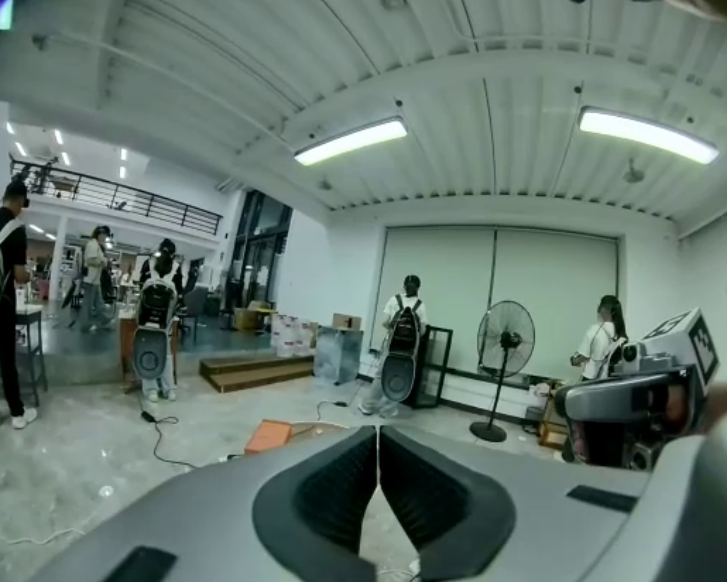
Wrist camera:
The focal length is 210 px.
In the comparison between the orange box at (x=268, y=437) and the spot at pixel (x=504, y=318), the closer to the camera is the orange box at (x=268, y=437).
The spot at pixel (x=463, y=216) lies at a distance from the orange box at (x=268, y=437) of about 10.5 ft.
Along the camera's viewing axis, the spot at pixel (x=383, y=407) is 6.9 ft out.
The spot at pixel (x=463, y=216) and the spot at pixel (x=400, y=358) differ in depth, and the closer of them is the spot at pixel (x=400, y=358).
Seen from the camera, the spot at pixel (x=556, y=188) lies at a depth of 6.3 ft.
